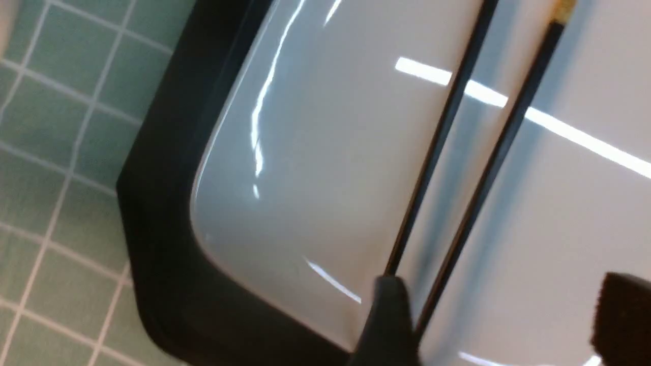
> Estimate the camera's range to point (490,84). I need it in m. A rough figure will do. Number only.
0.23
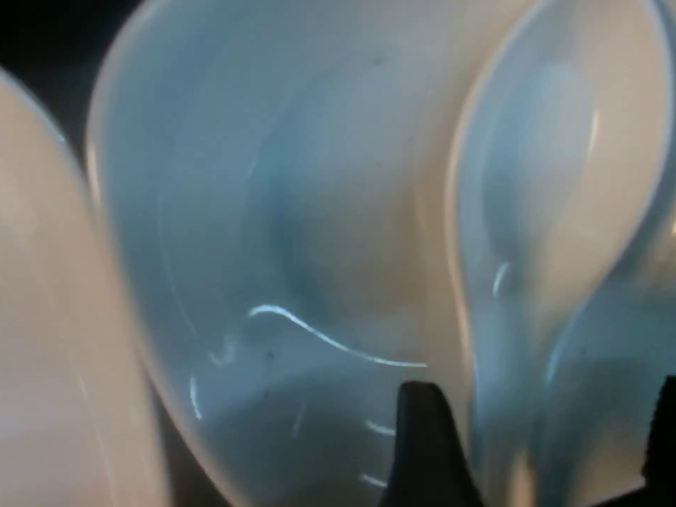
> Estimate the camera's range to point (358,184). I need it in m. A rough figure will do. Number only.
0.15
